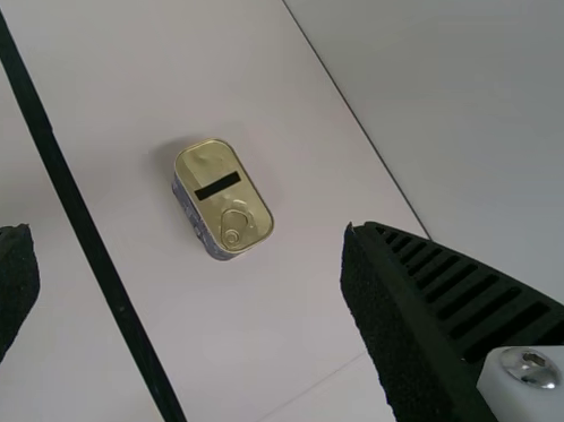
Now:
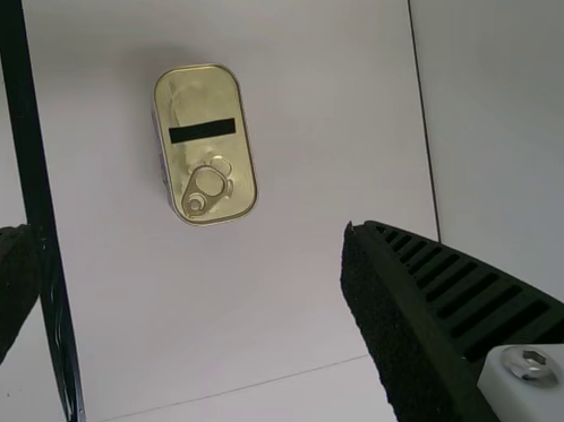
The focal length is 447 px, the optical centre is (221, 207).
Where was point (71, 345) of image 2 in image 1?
[169, 389]
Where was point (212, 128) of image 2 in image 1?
[224, 182]
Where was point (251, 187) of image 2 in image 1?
[266, 213]
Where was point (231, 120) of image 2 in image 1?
[235, 173]
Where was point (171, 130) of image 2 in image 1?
[196, 192]
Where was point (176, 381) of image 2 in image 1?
[262, 395]
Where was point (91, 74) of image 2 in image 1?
[121, 177]
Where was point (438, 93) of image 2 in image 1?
[370, 115]
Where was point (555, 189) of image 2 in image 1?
[474, 144]
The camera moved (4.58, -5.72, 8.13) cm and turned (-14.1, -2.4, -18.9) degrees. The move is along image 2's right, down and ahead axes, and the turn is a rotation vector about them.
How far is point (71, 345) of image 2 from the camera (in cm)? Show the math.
In image 1: (169, 389)
Lens distortion: small
With the camera's turn undone = (169, 389) rotated by (14.1, 2.4, 18.9) degrees = (155, 250)
Disparity in y = 250 - 345 = -95 px
Pixels from centre = 250 - 207 = 43 px
Depth = (focal length * move down - pixels from centre * move ahead) / disparity = (447 * (-5.72) - 43 * 8.13) / (-95) = (-2556.84 - 349.59) / (-95) = -2906.43 / (-95) = 30.6 cm
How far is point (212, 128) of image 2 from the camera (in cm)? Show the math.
In image 1: (224, 182)
Lens distortion: small
With the camera's turn undone = (224, 182) rotated by (14.1, 2.4, 18.9) degrees = (270, 75)
Disparity in x = 270 - 212 = 58 px
Pixels from centre = 270 - 221 = 49 px
Depth = (focal length * move right - pixels from centre * move ahead) / disparity = (447 * 4.58 - 49 * 8.13) / 58 = (2047.26 - 398.37) / 58 = 1648.89 / 58 = 28.4 cm
